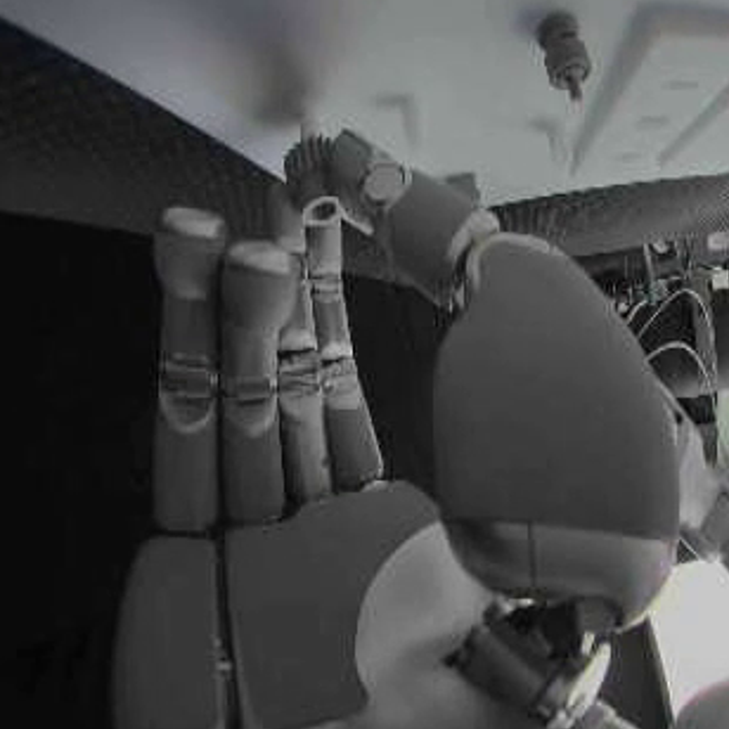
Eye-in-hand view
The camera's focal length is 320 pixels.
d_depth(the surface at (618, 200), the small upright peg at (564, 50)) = 15.9cm
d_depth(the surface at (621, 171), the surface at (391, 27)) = 8.4cm
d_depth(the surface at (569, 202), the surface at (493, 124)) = 11.1cm
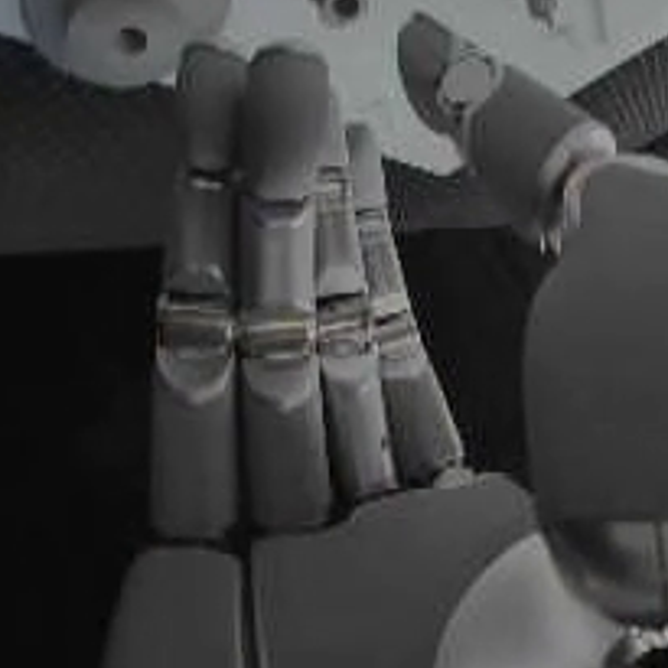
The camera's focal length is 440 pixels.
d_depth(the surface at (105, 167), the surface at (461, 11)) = 2.9cm
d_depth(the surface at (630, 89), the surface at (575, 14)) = 13.3cm
